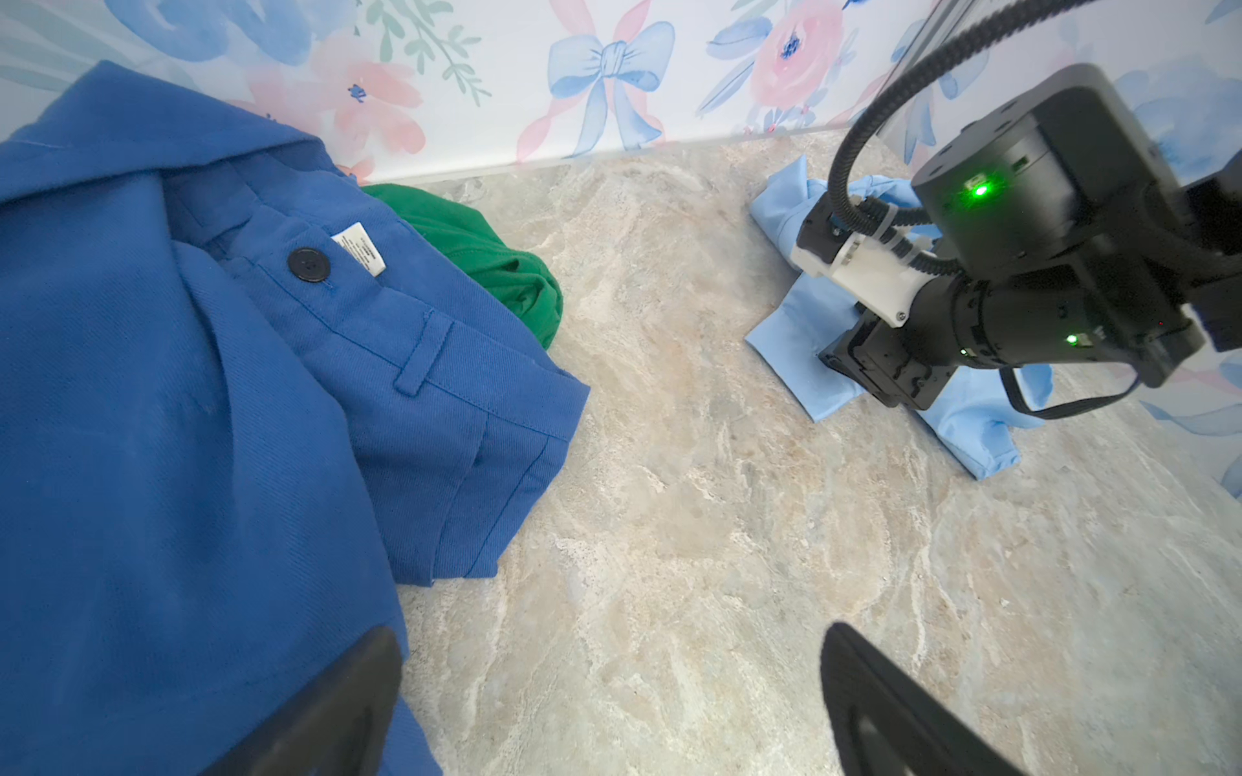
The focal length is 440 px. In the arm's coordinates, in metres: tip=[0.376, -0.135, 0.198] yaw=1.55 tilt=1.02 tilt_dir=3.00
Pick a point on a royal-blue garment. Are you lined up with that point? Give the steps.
Royal-blue garment: at (273, 443)
Where the gripper would land if lowered vertically: (544, 664)
Gap right in the image ≈ -0.135 m
Gap up in the image ≈ 0.081 m
Image right, in the arm's axes = (cos(yaw), sin(yaw)) = (cos(1.55), sin(1.55)) = (0.021, 1.000)
Image up, in the arm's axes = (-sin(yaw), cos(yaw)) = (-1.000, 0.021)
Move = gap right * image right + gap up * image up = -0.135 * (0.021, 1.000) + 0.081 * (-1.000, 0.021) = (-0.084, -0.133) m
New position = tip + move = (0.376, -0.135) + (-0.084, -0.133) = (0.292, -0.268) m
Distance to move = sqrt((-0.084)^2 + (-0.133)^2) = 0.157 m
Lined up (within 0.02 m)? 0.157 >= 0.02, so no
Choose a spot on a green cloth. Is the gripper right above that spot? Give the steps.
Green cloth: at (515, 276)
Where the gripper would land if lowered vertically: (544, 664)
Gap right in the image ≈ -0.040 m
Gap up in the image ≈ 0.211 m
Image right, in the arm's axes = (cos(yaw), sin(yaw)) = (cos(1.55), sin(1.55)) = (0.021, 1.000)
Image up, in the arm's axes = (-sin(yaw), cos(yaw)) = (-1.000, 0.021)
Move = gap right * image right + gap up * image up = -0.040 * (0.021, 1.000) + 0.211 * (-1.000, 0.021) = (-0.212, -0.036) m
New position = tip + move = (0.376, -0.135) + (-0.212, -0.036) = (0.164, -0.171) m
Distance to move = sqrt((-0.212)^2 + (-0.036)^2) = 0.215 m
Lined up (within 0.02 m)? 0.215 >= 0.02, so no
